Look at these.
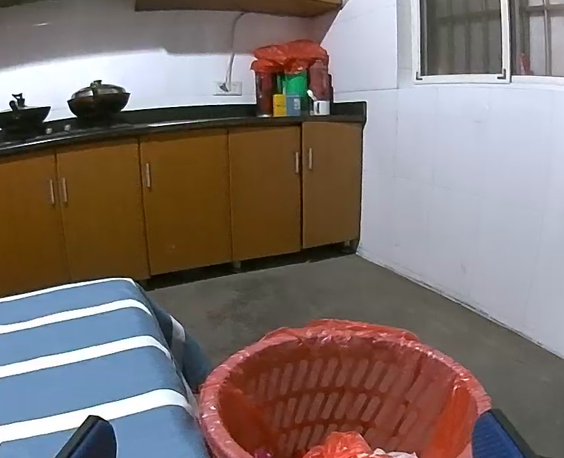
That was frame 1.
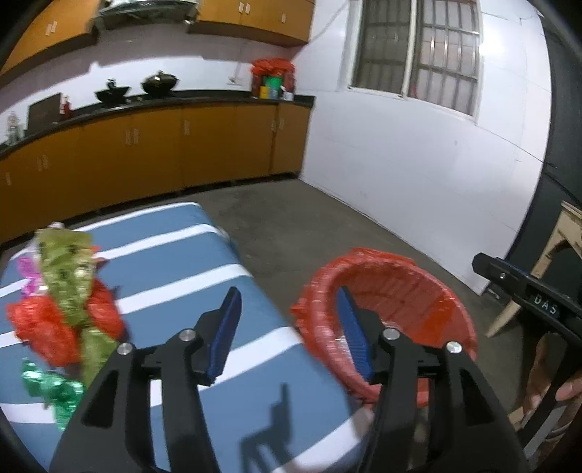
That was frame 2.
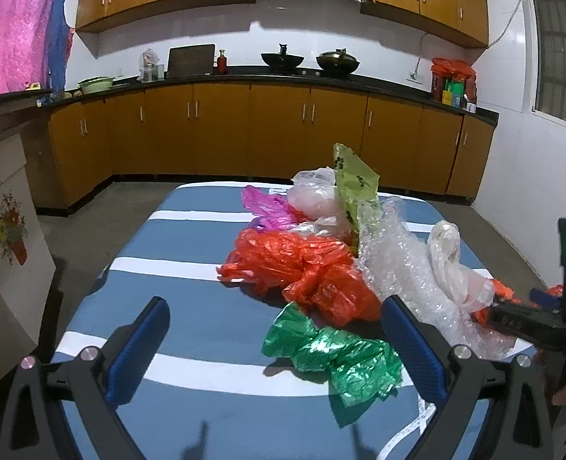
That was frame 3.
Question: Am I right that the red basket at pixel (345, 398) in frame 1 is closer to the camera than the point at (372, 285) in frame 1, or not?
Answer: Yes.

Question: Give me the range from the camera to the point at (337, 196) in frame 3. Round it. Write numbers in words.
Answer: Twenty-six centimetres.

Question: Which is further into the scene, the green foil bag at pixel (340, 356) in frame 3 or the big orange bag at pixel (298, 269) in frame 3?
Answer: The big orange bag.

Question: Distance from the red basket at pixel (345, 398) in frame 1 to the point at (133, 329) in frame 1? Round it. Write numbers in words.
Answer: Twenty-nine centimetres.

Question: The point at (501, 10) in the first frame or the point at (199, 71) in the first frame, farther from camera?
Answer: The point at (199, 71) in the first frame.

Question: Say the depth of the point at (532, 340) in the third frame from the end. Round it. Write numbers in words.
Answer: One hundred forty centimetres.

